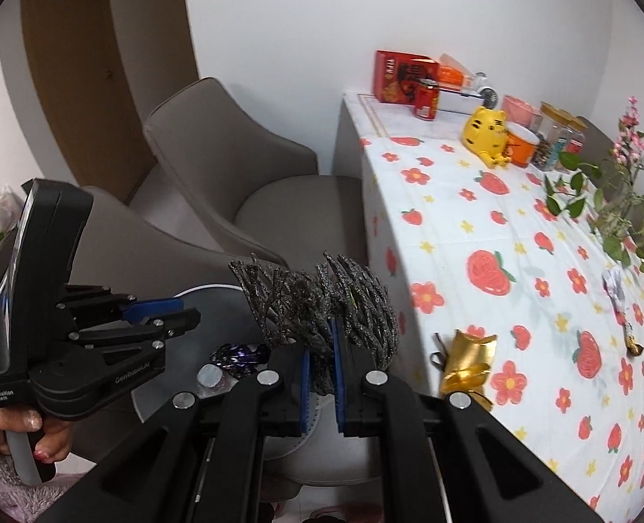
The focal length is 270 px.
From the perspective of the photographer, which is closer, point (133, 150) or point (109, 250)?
point (109, 250)

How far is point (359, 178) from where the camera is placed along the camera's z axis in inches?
36.79

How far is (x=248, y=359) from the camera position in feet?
1.580

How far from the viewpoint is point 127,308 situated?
0.160 metres

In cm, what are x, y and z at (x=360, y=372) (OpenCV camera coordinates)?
(1.3, 3.8, 8.6)

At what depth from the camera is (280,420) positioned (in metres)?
0.066

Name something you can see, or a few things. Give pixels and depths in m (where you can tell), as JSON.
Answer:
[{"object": "yellow tiger toy", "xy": [487, 136], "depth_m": 0.478}, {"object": "table", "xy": [518, 222], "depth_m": 0.394}, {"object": "gold foil wrapper", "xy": [470, 362], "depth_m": 0.240}, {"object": "plant", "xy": [615, 196]}]

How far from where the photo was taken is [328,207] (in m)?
0.841

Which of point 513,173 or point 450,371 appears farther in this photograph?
point 513,173

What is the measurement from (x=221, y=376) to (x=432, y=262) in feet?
1.313

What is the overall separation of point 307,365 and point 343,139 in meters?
0.919

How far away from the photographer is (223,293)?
34.7 centimetres

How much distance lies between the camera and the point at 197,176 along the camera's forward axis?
585 mm

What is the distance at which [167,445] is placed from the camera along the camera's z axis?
48 mm

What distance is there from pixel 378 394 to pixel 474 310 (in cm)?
28.6

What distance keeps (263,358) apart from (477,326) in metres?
0.390

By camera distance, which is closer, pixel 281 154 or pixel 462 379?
pixel 462 379

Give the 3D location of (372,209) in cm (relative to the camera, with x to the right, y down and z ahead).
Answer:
(10.1, -10.2, 52.2)
